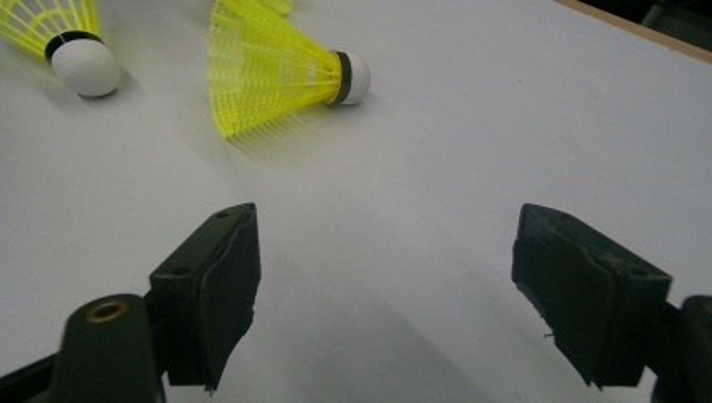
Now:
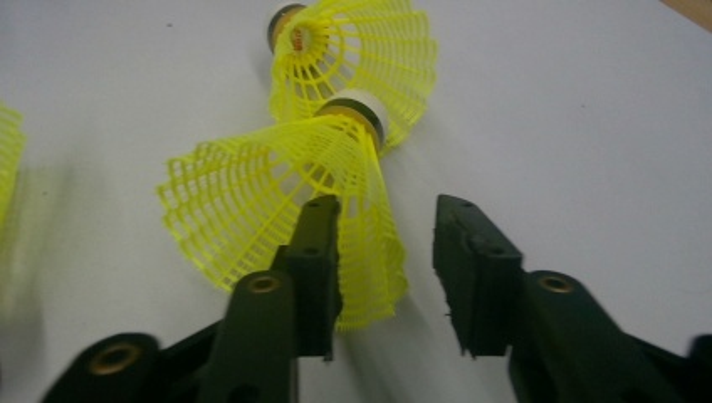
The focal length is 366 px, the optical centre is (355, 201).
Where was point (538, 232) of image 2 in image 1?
[381, 33]
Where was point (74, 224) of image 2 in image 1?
[126, 44]
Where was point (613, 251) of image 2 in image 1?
[420, 36]
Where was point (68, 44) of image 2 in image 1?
out of view
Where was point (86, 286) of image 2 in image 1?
[145, 62]
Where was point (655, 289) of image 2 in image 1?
[441, 46]
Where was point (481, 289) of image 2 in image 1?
on the gripper
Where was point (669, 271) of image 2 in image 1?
[447, 40]
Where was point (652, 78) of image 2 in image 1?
out of view
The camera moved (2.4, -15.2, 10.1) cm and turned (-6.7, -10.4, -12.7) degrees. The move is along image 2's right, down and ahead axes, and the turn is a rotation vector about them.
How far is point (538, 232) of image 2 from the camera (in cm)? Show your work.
In image 1: (381, 33)
Lens distortion: small
With the camera's turn undone = (381, 33) rotated by (6.7, 10.4, 12.7) degrees = (499, -11)
Shift in y = -11 - 232 = -243 px
Pixels from centre = -11 - 201 = -212 px
Depth = (focal length * move down - pixels from centre * move ahead) / shift = (366 * (-15.2) - (-212) * 10.1) / (-243) = (-5563.2 - (-2141.2)) / (-243) = -3422 / (-243) = 14.1 cm
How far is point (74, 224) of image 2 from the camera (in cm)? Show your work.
In image 1: (126, 44)
Lens distortion: small
With the camera's turn undone = (126, 44) rotated by (6.7, 10.4, 12.7) degrees = (241, -33)
Shift in y = -33 - 224 = -257 px
Pixels from centre = -33 - 201 = -234 px
Depth = (focal length * move down - pixels from centre * move ahead) / shift = (366 * (-15.2) - (-234) * 10.1) / (-257) = (-5563.2 - (-2363.4)) / (-257) = -3199.8 / (-257) = 12.5 cm
